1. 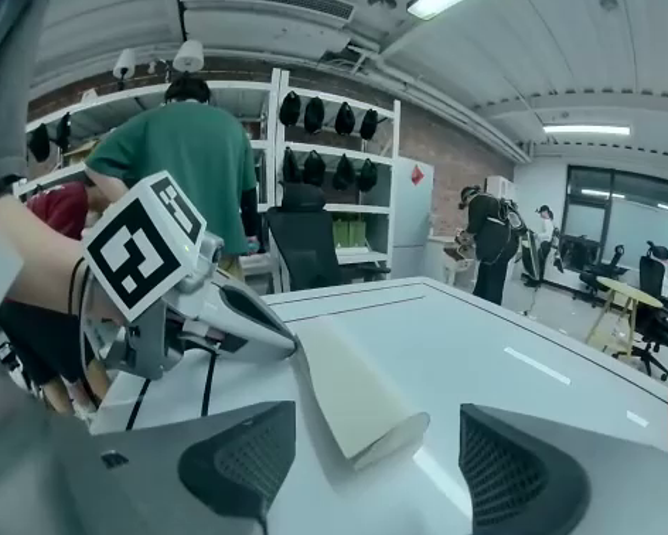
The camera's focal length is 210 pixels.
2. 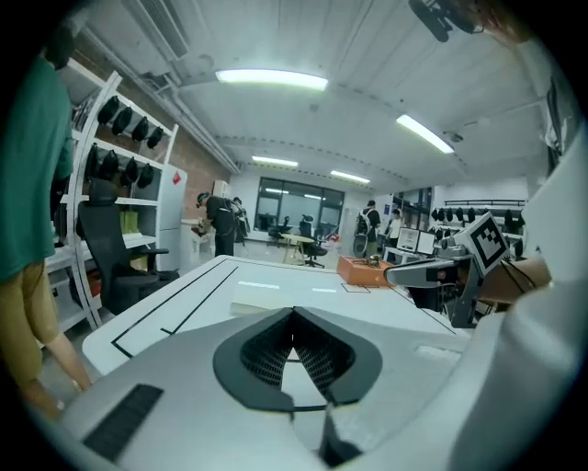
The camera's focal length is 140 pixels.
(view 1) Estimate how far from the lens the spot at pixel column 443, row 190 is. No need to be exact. 2.9m
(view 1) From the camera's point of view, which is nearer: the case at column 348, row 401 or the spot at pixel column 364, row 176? the case at column 348, row 401
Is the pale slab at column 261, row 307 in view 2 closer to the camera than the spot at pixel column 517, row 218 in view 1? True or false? true
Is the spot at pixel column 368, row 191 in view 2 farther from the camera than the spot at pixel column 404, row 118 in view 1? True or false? true
